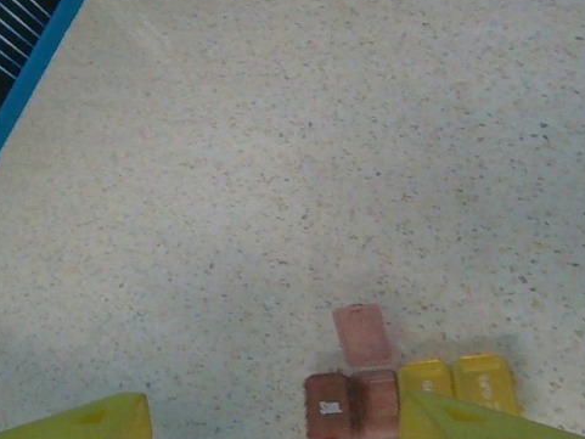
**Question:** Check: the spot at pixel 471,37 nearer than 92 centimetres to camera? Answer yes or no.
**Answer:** yes

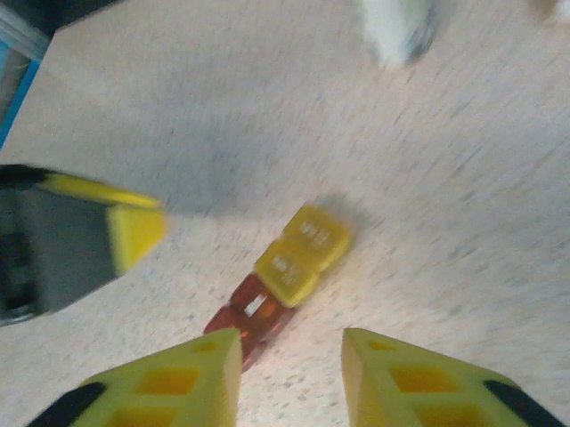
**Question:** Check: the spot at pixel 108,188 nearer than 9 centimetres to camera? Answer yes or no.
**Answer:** no

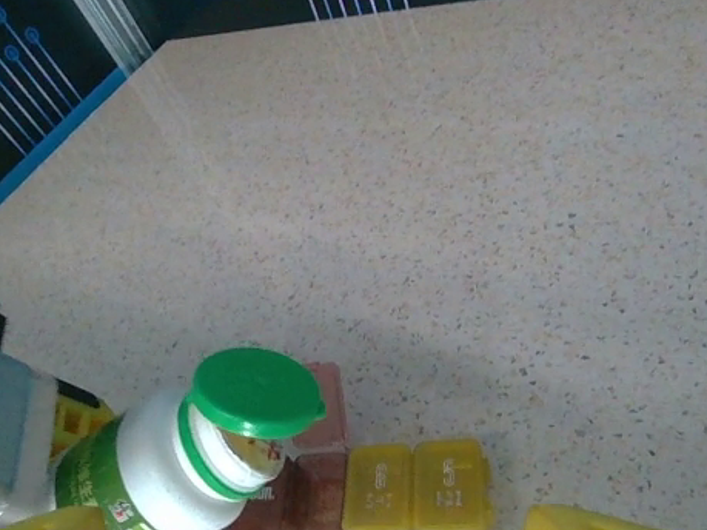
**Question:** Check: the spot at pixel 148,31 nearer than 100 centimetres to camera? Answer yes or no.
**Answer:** yes

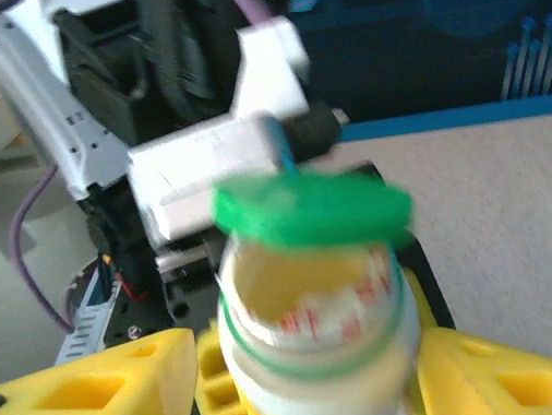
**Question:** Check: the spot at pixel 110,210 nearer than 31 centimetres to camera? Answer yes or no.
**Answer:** no

